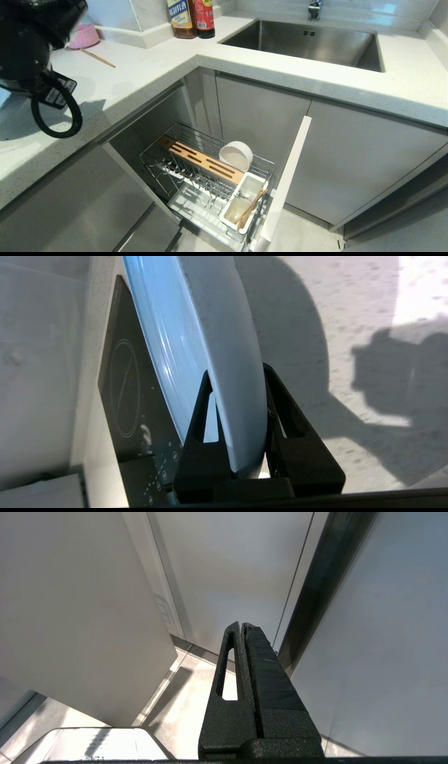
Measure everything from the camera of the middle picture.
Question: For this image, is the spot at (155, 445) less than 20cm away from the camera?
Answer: No.

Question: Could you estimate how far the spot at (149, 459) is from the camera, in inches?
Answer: 14.0in.

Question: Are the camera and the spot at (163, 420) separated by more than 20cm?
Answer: Yes.

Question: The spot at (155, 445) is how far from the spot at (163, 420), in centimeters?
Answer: 4.9cm.

